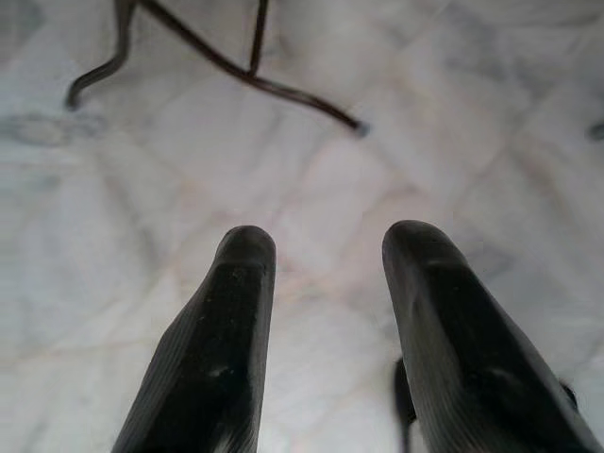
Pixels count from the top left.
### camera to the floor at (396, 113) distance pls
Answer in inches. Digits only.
31

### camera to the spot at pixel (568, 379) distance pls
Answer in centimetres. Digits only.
61

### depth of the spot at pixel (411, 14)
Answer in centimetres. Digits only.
81

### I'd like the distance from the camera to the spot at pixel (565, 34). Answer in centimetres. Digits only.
79

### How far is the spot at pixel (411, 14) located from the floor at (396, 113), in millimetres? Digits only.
230

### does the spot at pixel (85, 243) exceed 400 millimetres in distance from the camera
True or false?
True

